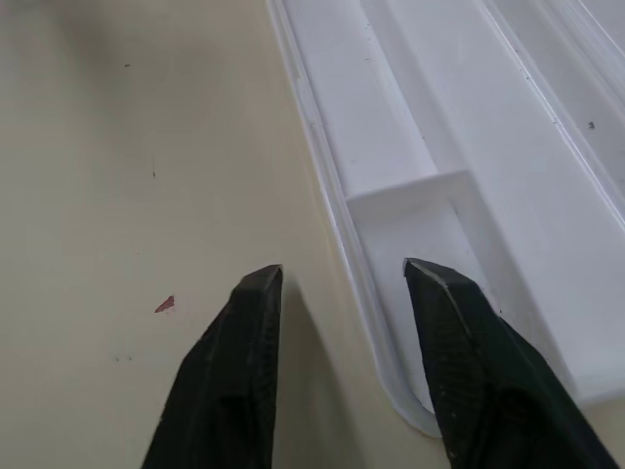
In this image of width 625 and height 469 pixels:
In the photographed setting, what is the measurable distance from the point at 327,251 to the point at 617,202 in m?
0.088

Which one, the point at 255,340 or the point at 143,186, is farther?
the point at 143,186

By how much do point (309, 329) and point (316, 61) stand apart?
95mm

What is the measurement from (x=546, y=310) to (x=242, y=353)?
0.083 meters

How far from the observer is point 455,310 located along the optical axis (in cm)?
7.0

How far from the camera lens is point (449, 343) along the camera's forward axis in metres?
0.072

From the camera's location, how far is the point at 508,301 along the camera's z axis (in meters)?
0.103

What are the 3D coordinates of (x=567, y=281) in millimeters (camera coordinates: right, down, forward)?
(71, 13, 104)

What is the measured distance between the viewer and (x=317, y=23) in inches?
5.71

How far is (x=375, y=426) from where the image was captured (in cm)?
9.1

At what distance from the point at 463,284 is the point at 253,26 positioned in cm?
12.5

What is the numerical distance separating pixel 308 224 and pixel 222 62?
74 millimetres

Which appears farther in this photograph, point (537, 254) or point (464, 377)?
point (537, 254)

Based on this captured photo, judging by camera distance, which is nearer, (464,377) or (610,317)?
(464,377)

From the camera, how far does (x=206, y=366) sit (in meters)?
0.064

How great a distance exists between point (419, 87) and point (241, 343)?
109 millimetres

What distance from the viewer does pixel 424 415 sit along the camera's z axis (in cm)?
9.1

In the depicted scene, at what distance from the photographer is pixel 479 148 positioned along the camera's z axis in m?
0.122

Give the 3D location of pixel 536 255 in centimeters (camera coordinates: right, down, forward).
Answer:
(6.5, 0.6, 10.8)

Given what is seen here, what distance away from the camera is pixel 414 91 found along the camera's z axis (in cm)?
13.3

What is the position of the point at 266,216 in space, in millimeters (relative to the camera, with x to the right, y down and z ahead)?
(-12, -5, 115)
